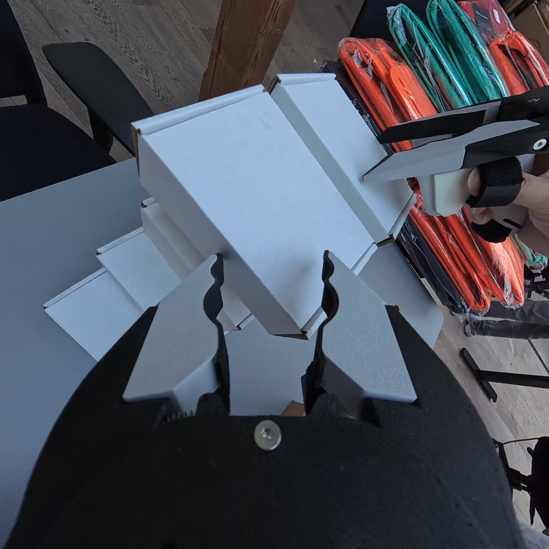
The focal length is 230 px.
Q: Which has more distance from the camera: the wooden post at <246, 44> or the grey table at <59, 222>?
A: The wooden post.
Q: Estimate how far from the lens the spot at <211, 317> is. [centimetres]
A: 9.7 cm.
Q: Quick one: the spot at <408, 330> or the spot at <329, 23>, which is farther out from the camera?
A: The spot at <329, 23>.
Q: How far into the scene is the spot at <220, 0>, counting from the camera, in centimetres?
A: 165.2 cm.
Q: Could you estimate how far the spot at <351, 230> is from the camera, in centimetres?
A: 18.5 cm.
Q: The spot at <393, 8> farther than the spot at <92, 185> by, in centimetres?
A: 17.2 cm.
